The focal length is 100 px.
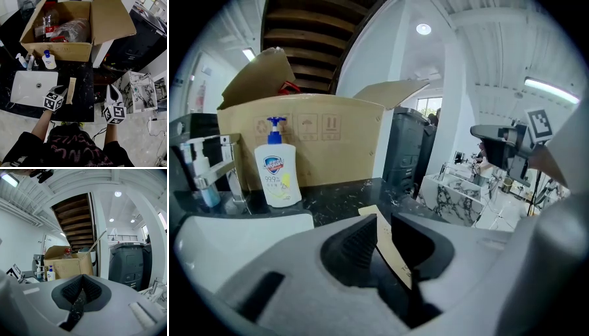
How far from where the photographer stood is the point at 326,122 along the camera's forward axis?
8.62 inches

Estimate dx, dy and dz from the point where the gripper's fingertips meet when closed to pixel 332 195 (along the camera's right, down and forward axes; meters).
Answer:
(-0.149, 0.031, 0.150)

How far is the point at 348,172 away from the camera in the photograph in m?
0.338

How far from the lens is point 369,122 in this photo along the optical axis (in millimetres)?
287

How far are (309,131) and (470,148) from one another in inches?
222.01

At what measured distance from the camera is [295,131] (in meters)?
0.187

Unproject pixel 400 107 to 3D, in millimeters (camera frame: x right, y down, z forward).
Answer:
(160, -513, 784)

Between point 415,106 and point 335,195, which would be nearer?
point 335,195

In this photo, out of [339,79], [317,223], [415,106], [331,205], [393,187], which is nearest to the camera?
[317,223]

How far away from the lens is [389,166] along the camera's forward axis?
3.127 ft

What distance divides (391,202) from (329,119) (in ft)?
0.939

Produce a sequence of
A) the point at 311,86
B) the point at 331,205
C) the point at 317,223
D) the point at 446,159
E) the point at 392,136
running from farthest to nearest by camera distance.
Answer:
the point at 311,86
the point at 446,159
the point at 392,136
the point at 331,205
the point at 317,223

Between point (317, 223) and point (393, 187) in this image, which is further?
point (393, 187)

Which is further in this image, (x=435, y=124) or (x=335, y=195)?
(x=435, y=124)

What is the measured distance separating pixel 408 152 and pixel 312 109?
2.959 feet

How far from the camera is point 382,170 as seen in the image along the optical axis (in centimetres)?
73.6

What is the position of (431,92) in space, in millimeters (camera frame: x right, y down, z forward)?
(2708, -4054, 4301)

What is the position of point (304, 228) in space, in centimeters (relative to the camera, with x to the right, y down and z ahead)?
(-15.2, 12.3, 14.7)

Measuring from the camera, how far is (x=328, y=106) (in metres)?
0.204

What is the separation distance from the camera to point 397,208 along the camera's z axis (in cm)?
25.9

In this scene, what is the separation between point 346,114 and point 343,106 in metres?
0.022

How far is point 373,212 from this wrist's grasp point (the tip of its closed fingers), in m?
0.140

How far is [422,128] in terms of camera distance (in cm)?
103.5

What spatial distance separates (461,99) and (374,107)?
1.193 m

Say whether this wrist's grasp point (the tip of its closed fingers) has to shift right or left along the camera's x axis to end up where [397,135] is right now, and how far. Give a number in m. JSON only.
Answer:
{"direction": "right", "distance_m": 0.133}

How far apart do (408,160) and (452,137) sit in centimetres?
58.2

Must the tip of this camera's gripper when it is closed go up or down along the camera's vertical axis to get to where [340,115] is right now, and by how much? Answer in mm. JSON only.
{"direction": "up", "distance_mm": 186}
